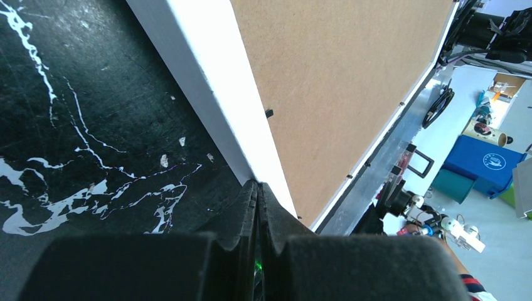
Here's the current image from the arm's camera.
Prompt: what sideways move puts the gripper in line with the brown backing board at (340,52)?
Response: Maybe 5.0 cm to the right.

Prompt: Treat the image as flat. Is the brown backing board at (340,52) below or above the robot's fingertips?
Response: In the image, the brown backing board at (340,52) is above the robot's fingertips.

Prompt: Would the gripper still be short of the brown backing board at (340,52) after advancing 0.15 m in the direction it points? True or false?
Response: false

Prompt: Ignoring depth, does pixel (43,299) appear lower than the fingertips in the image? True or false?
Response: True.

